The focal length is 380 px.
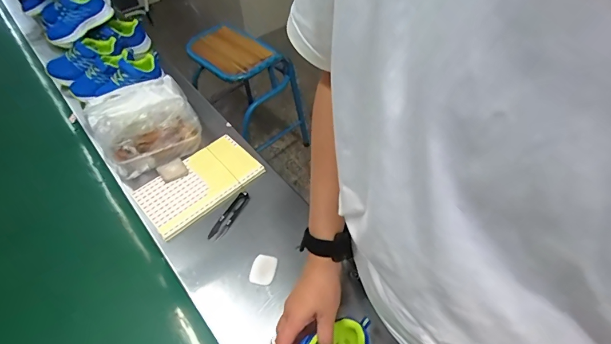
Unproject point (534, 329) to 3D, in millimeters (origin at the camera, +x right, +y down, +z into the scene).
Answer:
(153, 105, 257)

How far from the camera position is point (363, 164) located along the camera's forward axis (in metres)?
0.294

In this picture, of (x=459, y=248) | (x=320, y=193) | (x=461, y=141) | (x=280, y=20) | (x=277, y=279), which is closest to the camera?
(x=461, y=141)

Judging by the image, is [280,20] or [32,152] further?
[280,20]

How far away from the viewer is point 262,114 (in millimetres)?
1739

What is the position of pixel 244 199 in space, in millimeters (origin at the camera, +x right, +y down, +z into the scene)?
(-108, 48, 680)

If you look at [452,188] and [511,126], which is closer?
[511,126]

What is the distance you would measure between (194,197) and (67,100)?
492 millimetres

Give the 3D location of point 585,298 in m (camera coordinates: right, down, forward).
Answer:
(0.153, 0.069, 0.209)

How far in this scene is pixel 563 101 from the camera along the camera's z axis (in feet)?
0.533

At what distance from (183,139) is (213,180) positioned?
0.099 m

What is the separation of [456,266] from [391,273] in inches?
2.61

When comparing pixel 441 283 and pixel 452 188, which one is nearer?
pixel 452 188

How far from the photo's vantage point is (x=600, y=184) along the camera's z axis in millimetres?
165

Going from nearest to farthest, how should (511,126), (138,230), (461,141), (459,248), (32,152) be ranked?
(511,126) < (461,141) < (459,248) < (138,230) < (32,152)

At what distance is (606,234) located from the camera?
0.174 m

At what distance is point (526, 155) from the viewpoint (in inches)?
7.29

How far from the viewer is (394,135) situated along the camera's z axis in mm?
248

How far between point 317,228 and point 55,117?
1419mm

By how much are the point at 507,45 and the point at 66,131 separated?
68.48 inches

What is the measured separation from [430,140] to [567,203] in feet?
0.245

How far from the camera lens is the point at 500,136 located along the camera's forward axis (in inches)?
7.56

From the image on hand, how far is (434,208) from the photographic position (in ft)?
0.816
